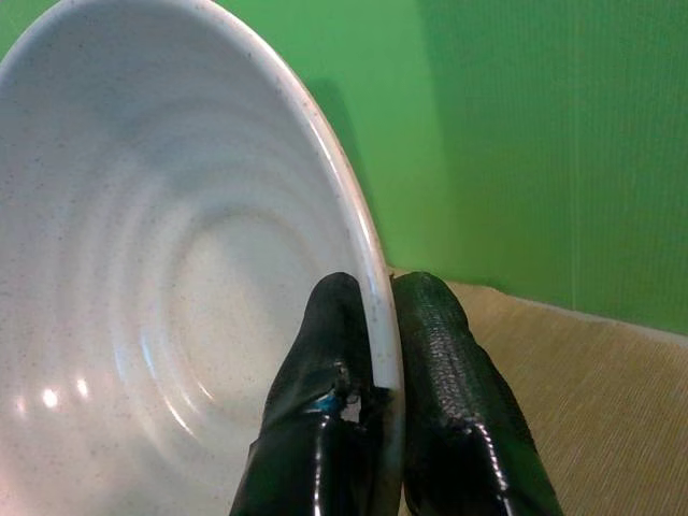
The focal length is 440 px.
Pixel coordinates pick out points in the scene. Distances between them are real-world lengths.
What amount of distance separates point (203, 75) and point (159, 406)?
109 mm

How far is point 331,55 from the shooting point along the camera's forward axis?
32.1 cm

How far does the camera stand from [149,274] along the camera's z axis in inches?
5.79

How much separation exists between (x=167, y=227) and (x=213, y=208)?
20 mm

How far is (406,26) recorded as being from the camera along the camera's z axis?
0.267m

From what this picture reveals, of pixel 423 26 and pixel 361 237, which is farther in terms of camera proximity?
pixel 423 26

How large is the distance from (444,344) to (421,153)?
264mm

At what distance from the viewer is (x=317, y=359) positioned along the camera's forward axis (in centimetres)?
6.6

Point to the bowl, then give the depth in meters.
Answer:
(151, 269), 0.146 meters

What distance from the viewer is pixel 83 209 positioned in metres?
0.143

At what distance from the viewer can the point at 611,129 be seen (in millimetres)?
228

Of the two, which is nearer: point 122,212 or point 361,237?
point 361,237

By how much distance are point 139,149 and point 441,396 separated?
0.118m

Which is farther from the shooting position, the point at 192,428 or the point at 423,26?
the point at 423,26

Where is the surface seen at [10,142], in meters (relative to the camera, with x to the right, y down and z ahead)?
(-0.104, -0.035, 0.133)

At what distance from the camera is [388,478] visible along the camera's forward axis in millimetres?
64

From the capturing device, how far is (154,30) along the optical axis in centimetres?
9.8

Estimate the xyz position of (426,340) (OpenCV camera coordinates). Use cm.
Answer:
(1.3, 1.4, 6.8)
